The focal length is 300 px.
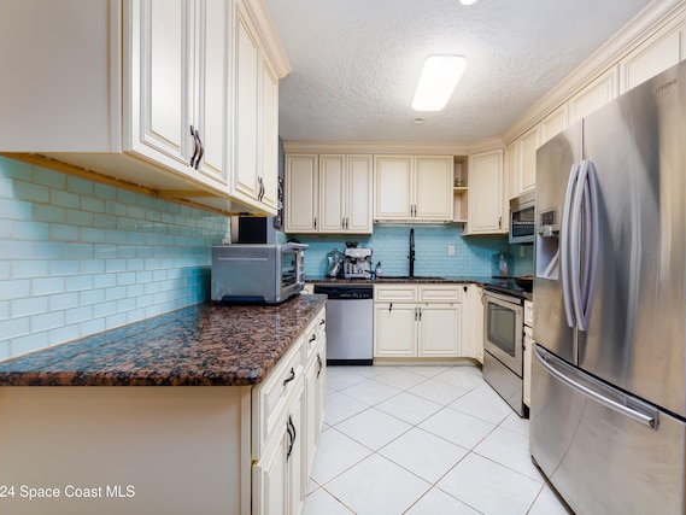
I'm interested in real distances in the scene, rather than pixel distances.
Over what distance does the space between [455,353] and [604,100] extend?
235 centimetres

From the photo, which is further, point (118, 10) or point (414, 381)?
point (414, 381)

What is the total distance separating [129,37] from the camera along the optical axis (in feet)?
2.33

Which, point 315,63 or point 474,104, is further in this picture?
point 474,104

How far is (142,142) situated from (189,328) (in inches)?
24.5

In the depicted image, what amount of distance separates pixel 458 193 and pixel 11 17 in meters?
3.47

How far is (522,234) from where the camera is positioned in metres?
2.58

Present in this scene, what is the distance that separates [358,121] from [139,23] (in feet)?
7.25

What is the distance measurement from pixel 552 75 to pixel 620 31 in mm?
440

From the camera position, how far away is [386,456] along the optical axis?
166 centimetres

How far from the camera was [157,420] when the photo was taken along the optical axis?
2.33ft

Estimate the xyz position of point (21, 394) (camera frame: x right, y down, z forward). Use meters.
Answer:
(-0.73, 0.31, 0.72)

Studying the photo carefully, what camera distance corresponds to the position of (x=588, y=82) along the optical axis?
1.86 metres

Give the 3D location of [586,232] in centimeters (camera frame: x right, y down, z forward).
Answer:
(95, -10, 112)

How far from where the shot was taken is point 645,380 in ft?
3.08

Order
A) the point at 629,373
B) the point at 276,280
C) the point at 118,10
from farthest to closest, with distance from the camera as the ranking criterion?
1. the point at 276,280
2. the point at 629,373
3. the point at 118,10

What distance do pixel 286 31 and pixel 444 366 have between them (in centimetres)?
306

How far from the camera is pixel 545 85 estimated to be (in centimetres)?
208

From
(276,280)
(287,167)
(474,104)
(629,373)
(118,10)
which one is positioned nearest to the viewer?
(118,10)

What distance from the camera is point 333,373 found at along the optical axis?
9.40ft

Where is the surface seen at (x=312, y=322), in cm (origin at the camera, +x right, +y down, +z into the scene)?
(-14, 32, 147)

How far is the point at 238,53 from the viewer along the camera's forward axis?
4.29 ft
